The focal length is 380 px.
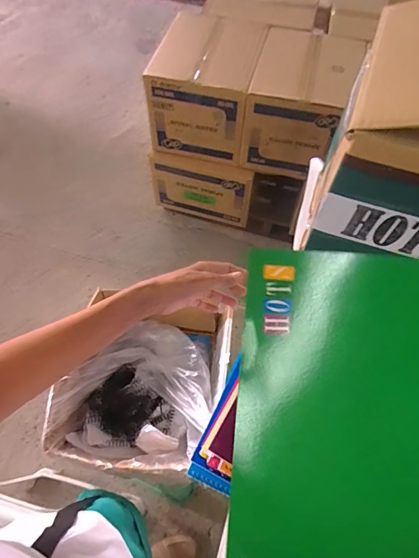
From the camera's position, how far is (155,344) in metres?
0.721

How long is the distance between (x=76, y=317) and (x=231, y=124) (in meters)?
0.917

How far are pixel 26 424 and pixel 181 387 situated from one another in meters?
0.809

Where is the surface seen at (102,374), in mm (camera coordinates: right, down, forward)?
(-191, 172, 680)

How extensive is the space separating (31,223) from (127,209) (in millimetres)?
416

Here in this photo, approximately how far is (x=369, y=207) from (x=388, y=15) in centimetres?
23.7

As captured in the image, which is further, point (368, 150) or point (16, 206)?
point (16, 206)

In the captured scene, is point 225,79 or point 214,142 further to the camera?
point 214,142

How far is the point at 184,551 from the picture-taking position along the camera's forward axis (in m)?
1.039

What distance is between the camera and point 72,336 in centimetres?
40.7

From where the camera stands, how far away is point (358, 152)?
379 millimetres

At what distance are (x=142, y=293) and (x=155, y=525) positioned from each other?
3.152 ft

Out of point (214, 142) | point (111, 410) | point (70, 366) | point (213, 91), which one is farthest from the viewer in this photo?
point (214, 142)

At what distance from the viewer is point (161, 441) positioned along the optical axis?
2.005 feet

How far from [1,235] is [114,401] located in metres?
1.116

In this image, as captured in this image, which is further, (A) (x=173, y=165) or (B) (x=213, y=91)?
(A) (x=173, y=165)

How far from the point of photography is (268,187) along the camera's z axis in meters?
1.598

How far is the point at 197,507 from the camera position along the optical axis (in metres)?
1.128

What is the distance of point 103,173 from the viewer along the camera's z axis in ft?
5.688

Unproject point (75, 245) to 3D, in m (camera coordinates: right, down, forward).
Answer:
(-0.550, -0.139, 1.553)

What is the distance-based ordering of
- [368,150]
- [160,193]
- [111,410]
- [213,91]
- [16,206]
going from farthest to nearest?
[16,206]
[160,193]
[213,91]
[111,410]
[368,150]

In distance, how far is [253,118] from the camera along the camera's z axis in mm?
1093

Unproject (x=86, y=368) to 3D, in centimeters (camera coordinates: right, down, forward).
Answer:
(-21.0, 15.3, 64.6)
